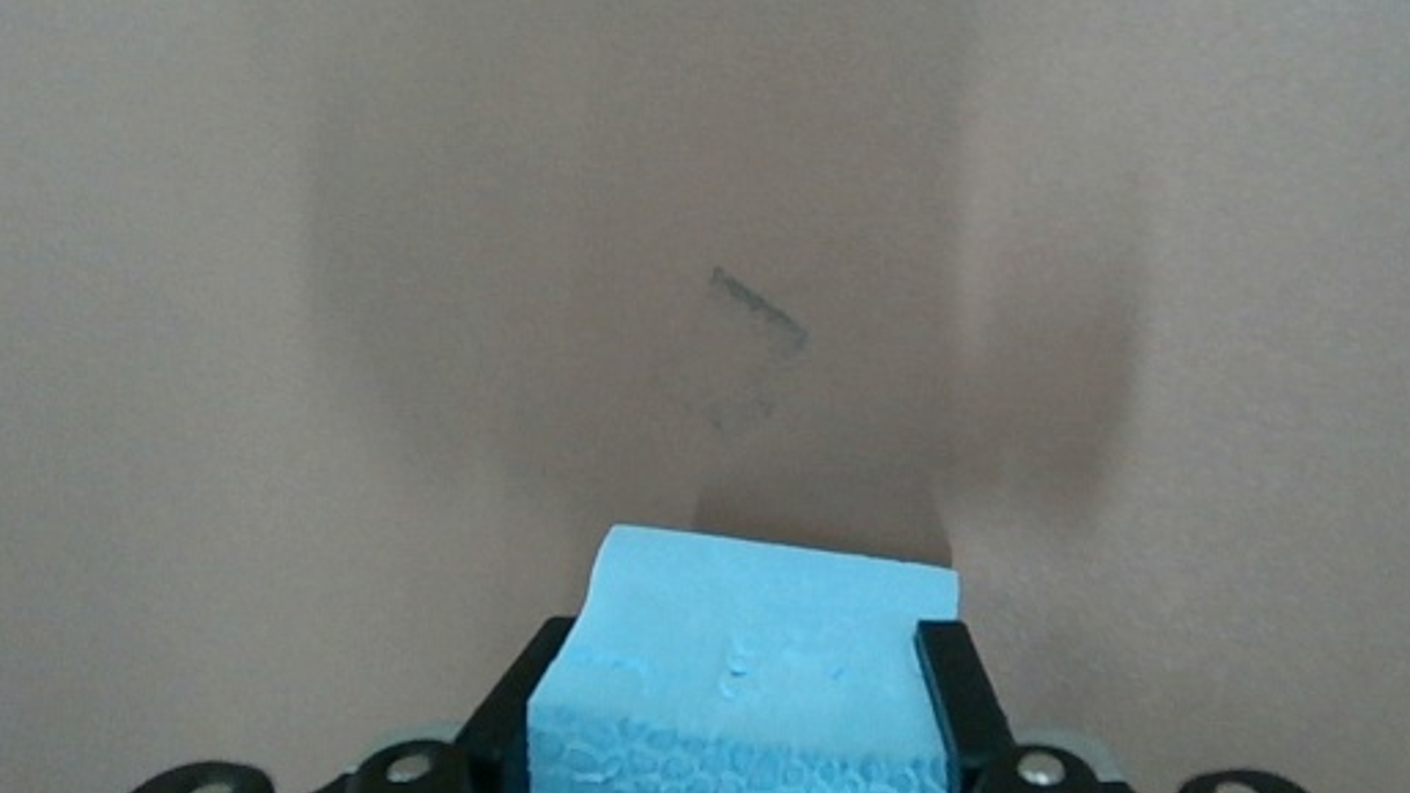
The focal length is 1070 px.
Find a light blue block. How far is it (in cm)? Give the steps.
Position in the image: (736, 736)
Edge pixels: (529, 736), (946, 789)
Size in pixels = √((946 - 529)² + (789 - 736)²) = 420 px
Real size ≈ 5.2 cm
Distance = focal length × real size / size in pixels = 1070 × 5.2 / 420 = 13.2 cm
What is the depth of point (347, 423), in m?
0.199
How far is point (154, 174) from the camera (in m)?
0.200
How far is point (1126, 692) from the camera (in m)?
0.182
